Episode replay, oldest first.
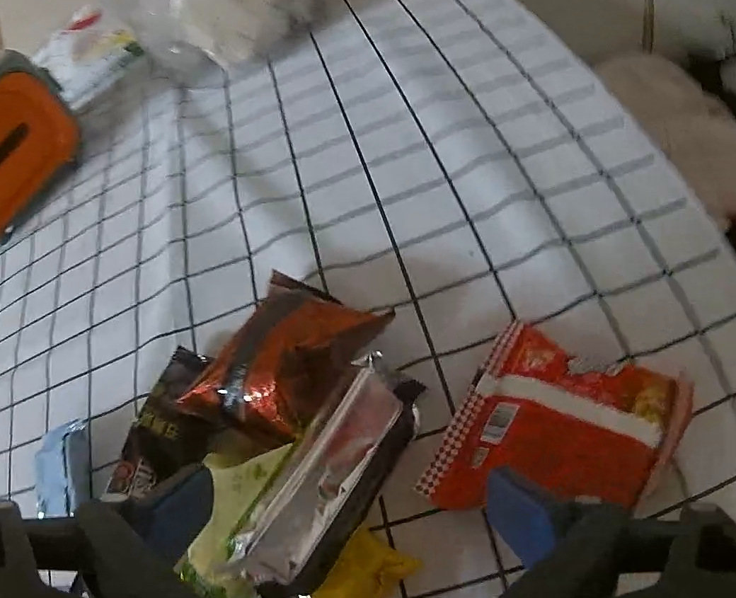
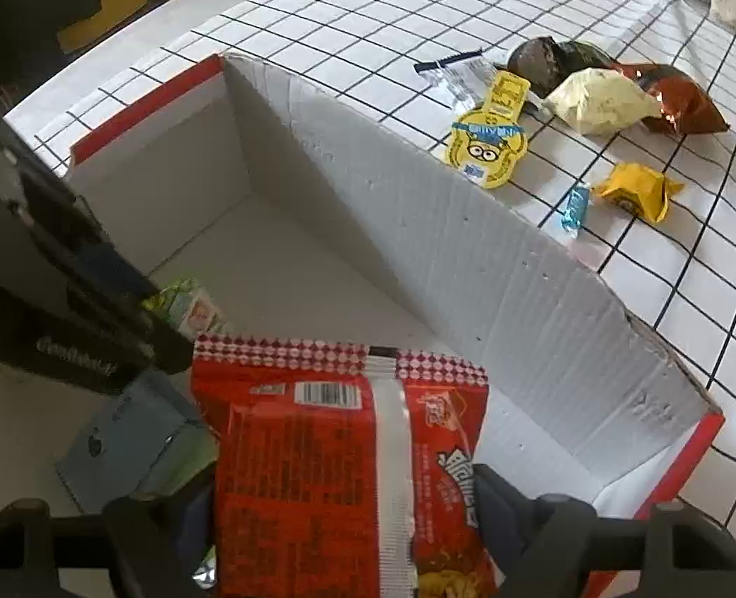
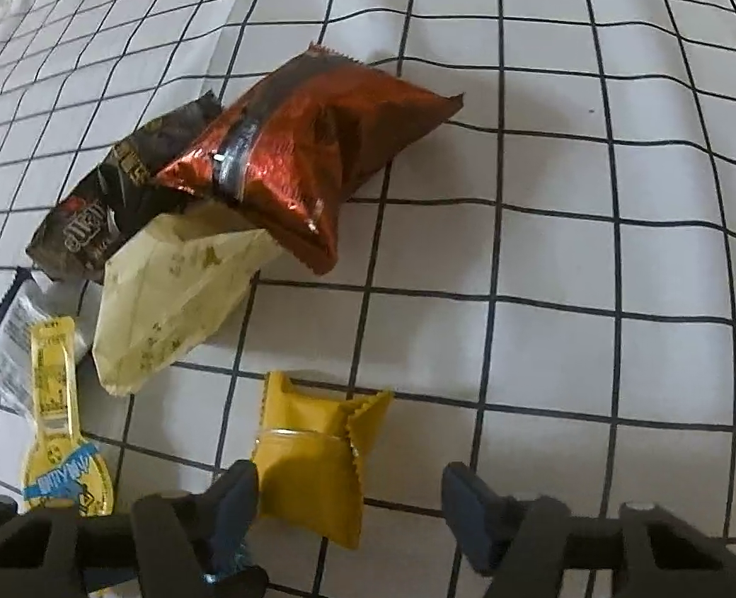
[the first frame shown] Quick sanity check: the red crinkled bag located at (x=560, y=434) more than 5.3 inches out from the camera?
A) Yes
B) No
A) Yes
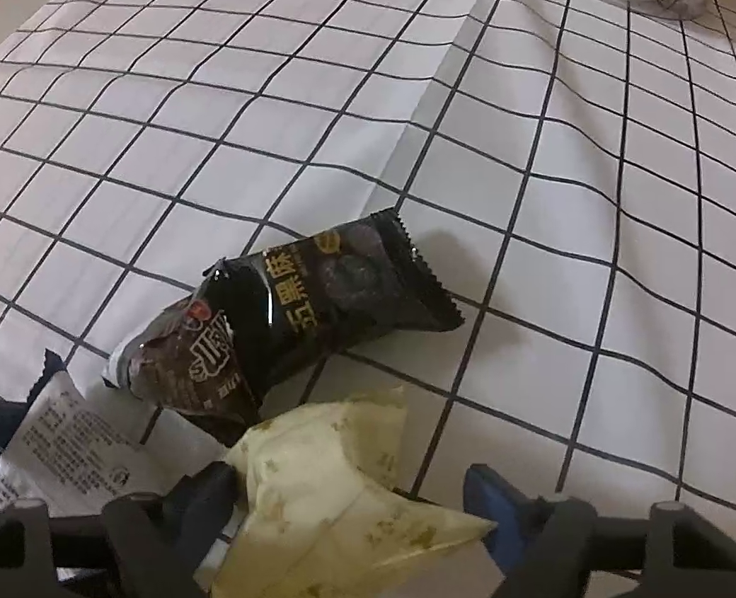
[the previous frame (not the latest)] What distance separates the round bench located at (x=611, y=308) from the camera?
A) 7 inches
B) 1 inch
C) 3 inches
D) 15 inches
A) 7 inches
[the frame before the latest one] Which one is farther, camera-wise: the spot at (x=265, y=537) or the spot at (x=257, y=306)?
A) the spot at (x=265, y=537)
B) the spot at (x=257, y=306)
B) the spot at (x=257, y=306)
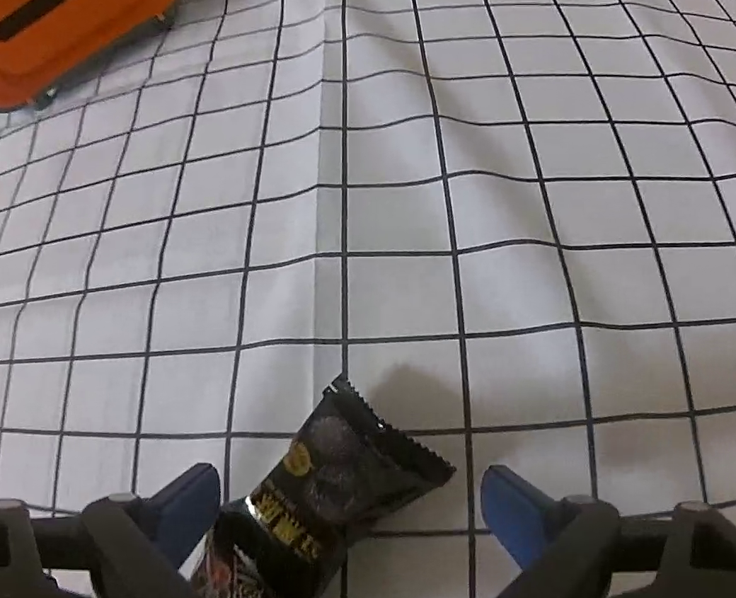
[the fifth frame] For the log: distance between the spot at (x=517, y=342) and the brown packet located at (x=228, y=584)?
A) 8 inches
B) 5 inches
B) 5 inches
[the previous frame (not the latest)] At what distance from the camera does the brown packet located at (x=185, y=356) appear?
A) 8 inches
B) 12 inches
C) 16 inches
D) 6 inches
D) 6 inches
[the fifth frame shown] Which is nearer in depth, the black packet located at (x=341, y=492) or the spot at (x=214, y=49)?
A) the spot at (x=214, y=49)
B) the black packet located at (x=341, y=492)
B) the black packet located at (x=341, y=492)
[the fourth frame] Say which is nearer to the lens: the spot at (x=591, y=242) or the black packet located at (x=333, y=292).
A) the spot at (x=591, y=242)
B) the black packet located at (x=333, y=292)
B) the black packet located at (x=333, y=292)
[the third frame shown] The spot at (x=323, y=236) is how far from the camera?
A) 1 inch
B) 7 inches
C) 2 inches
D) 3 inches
B) 7 inches
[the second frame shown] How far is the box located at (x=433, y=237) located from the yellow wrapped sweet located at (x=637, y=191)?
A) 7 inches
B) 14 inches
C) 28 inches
A) 7 inches
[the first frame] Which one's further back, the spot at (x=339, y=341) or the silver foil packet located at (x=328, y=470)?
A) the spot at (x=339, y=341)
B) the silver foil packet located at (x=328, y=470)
A) the spot at (x=339, y=341)
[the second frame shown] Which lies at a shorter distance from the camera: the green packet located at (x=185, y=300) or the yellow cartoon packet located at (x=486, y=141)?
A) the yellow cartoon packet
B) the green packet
B) the green packet
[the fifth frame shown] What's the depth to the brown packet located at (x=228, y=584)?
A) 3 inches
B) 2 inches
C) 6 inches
C) 6 inches
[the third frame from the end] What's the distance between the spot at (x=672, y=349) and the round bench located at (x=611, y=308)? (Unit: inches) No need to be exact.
1 inch
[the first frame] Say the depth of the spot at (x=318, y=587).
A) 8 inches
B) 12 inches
A) 8 inches
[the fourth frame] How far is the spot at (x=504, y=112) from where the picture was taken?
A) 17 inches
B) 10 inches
B) 10 inches
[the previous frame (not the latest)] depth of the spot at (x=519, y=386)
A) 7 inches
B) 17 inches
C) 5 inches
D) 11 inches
A) 7 inches
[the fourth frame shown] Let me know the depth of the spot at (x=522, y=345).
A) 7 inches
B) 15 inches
A) 7 inches
